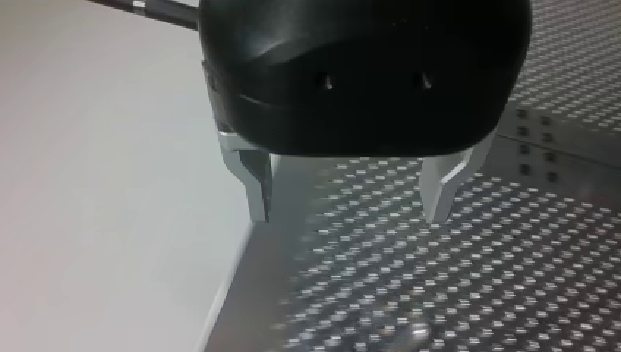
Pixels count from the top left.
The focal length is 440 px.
<question>Point (321, 301) — depth (cm)?</question>
<answer>About 35.9 centimetres.</answer>
<question>i need the depth for point (158, 245)
I need it in cm.</question>
<answer>About 36.9 centimetres.</answer>
<question>i need the depth for point (281, 163)
I need it in cm.</question>
<answer>About 43.6 centimetres.</answer>
<question>Work out how much farther point (501, 126) lies from the camera than point (239, 335) does. I need it in cm.</question>
<answer>About 18.4 centimetres.</answer>
<question>Guess how far point (201, 162) is from the lens. I need it in cm.</question>
<answer>About 43.6 centimetres.</answer>
<question>what is distance of point (147, 167) to the camera
I need it in cm.</question>
<answer>About 42.1 centimetres.</answer>
<question>how far between point (239, 335) and point (321, 301)
I need it in cm.</question>
<answer>About 6.9 centimetres.</answer>
<question>Quick check: how far is point (158, 245) from point (201, 162) (cm)?</question>
<answer>About 10.1 centimetres.</answer>
